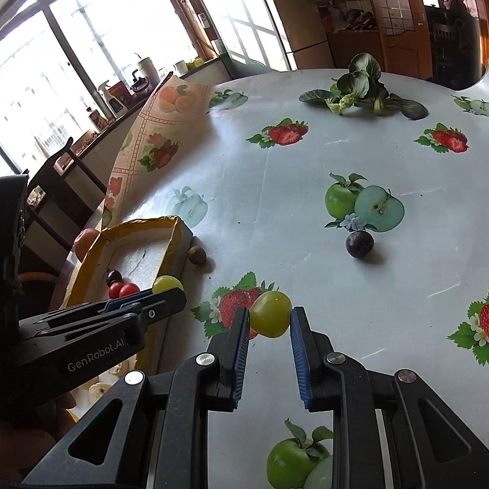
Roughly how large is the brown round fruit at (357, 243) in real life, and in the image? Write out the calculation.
True size: about 2.7 cm
Endpoints: (348, 252), (370, 234)
Apparent size = sqrt((370 - 348)^2 + (252 - 234)^2) = 28 px
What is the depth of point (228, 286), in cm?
25.1
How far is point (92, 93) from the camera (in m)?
0.827
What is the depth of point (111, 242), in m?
0.346
